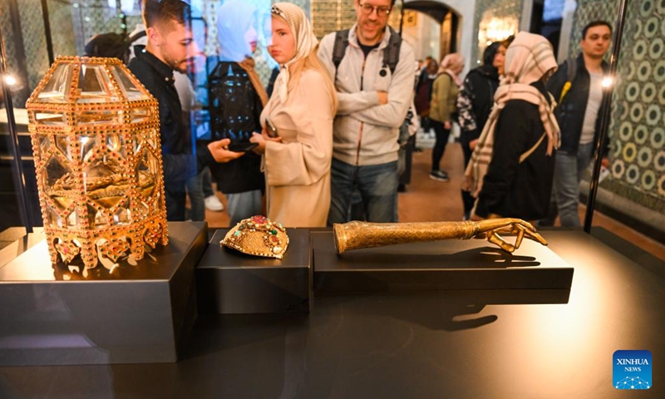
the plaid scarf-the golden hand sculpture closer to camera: The golden hand sculpture
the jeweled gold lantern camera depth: 1.5 m
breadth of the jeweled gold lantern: 0.3 m
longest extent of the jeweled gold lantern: 0.5 m
